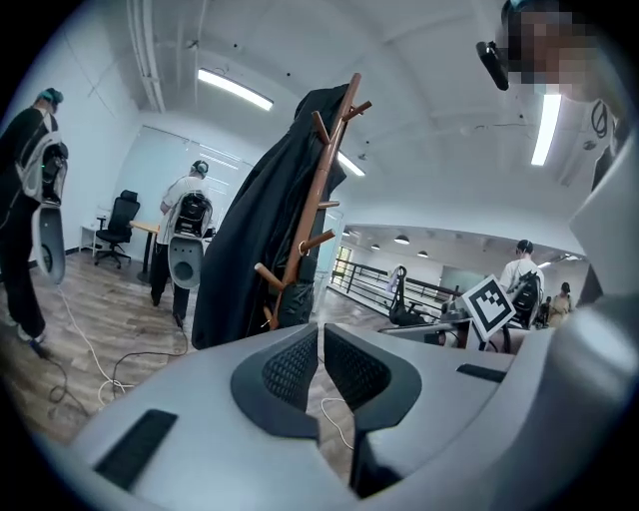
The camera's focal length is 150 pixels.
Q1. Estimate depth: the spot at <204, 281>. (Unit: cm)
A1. 30.9 centimeters.

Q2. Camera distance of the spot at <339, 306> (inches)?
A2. 135.1 inches.

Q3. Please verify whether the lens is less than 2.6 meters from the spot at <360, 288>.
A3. No.

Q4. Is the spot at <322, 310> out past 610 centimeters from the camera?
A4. No.

